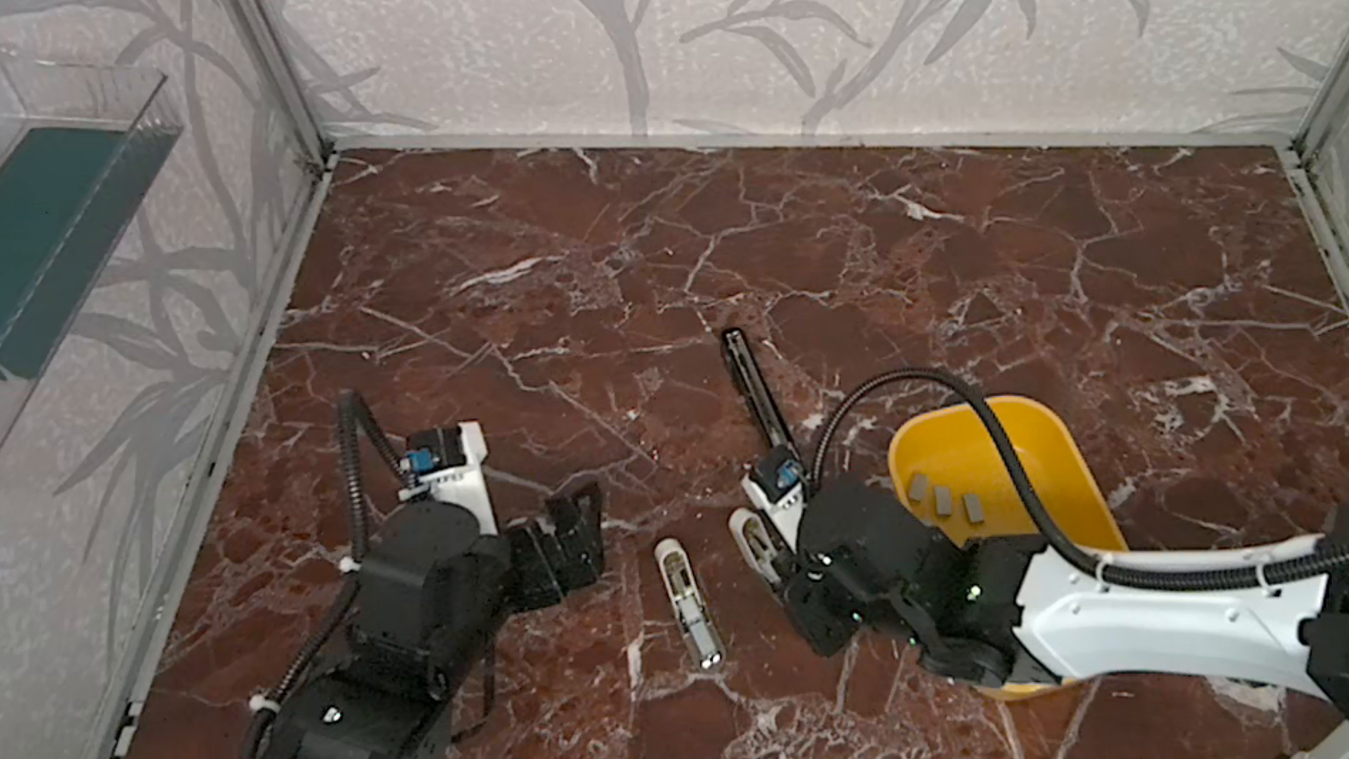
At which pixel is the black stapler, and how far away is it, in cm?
(744, 368), 101.7 cm
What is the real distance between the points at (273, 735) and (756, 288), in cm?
62.3
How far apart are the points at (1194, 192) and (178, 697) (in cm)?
111.3
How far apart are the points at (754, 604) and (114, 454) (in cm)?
57.4
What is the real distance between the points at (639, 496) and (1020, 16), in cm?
65.3
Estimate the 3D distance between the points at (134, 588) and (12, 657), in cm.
14.7
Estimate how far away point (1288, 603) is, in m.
0.488
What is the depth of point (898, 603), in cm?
65.6
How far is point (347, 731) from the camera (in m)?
0.578
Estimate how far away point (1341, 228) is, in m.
1.224
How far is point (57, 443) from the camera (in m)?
0.845
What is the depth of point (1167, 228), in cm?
116.7
